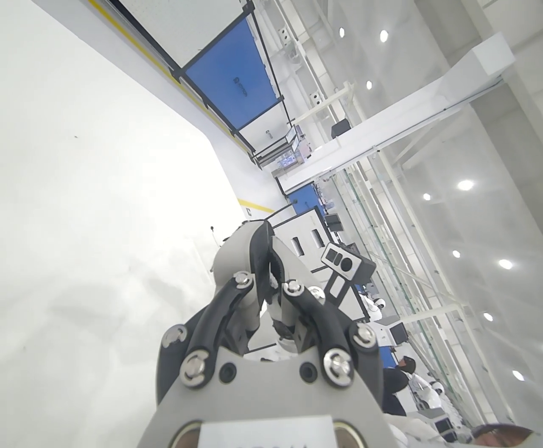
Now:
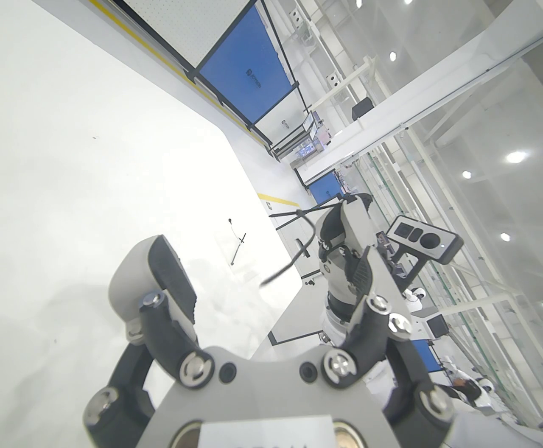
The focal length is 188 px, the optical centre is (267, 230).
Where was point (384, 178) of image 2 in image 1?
[357, 194]
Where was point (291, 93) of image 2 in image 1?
[276, 106]
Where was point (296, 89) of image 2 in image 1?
[281, 102]
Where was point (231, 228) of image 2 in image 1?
[213, 235]
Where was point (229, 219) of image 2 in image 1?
[211, 227]
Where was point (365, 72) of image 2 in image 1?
[344, 96]
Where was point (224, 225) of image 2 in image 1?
[205, 232]
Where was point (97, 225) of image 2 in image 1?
[72, 228]
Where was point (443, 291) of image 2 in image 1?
[405, 301]
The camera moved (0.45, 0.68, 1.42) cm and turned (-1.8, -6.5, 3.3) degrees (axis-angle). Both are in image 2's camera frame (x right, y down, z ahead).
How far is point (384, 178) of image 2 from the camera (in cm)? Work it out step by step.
Match in image 1: (357, 194)
Lens distortion: small
Corrected for the turn = (357, 194) rotated by (1.8, 6.5, -3.3) degrees = (383, 179)
Disparity in x = 383 - 384 = -1 px, too small to triangulate
Depth ≈ 387.3 cm
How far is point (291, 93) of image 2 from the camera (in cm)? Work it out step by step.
Match in image 1: (276, 106)
Lens distortion: small
Corrected for the turn = (276, 106) rotated by (1.8, 6.5, -3.3) degrees = (290, 95)
Disparity in y = 95 - 93 = 2 px, too small to triangulate
Depth ≈ 248.1 cm
